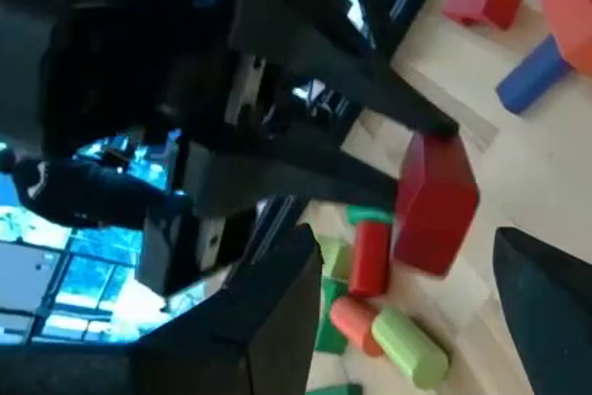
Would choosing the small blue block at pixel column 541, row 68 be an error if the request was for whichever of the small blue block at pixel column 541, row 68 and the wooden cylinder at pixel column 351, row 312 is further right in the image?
no

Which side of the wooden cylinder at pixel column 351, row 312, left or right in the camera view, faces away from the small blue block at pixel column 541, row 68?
left

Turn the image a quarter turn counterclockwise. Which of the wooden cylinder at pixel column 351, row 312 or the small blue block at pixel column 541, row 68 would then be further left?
the small blue block

